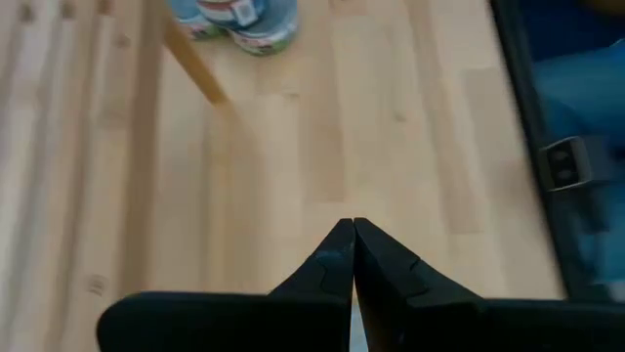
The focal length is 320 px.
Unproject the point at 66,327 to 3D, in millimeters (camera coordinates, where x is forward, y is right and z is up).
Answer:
(150, -119, -71)

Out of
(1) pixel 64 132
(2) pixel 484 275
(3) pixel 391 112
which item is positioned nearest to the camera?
(1) pixel 64 132

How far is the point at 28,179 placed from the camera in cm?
17.2

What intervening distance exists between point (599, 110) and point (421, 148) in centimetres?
39.5

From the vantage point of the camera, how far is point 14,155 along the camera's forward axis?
6.94 inches

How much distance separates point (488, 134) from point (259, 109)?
0.820 feet

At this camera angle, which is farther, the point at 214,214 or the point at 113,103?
the point at 214,214

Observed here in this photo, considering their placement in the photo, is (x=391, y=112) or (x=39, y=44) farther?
(x=391, y=112)

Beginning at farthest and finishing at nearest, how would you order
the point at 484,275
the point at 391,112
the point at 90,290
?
1. the point at 391,112
2. the point at 484,275
3. the point at 90,290

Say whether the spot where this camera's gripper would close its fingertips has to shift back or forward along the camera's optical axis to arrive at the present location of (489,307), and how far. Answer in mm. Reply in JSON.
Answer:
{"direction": "back", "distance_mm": 75}

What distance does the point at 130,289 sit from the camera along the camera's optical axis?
0.16 metres

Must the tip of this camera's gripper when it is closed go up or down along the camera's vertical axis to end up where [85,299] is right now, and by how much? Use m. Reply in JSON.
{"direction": "down", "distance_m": 0.040}

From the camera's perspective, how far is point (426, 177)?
32.4cm

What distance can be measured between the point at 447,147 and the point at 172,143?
0.985 ft

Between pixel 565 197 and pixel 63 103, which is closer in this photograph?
pixel 63 103

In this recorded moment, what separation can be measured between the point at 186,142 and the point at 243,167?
7.4 cm

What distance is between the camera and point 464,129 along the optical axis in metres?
0.34

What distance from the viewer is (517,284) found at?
0.963ft

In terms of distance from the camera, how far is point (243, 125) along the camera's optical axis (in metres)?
0.35

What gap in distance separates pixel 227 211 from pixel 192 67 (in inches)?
5.64

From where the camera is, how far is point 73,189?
0.551ft

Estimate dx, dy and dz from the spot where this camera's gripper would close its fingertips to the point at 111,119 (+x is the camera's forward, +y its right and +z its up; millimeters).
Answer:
(68, -125, 53)

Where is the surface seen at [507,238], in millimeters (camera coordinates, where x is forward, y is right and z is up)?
(304, 186, -57)

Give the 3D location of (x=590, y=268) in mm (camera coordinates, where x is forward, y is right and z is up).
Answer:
(291, 256, -83)

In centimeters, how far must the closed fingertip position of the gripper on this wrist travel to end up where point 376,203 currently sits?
21.8

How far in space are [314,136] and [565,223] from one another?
261 mm

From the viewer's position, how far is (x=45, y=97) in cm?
18.4
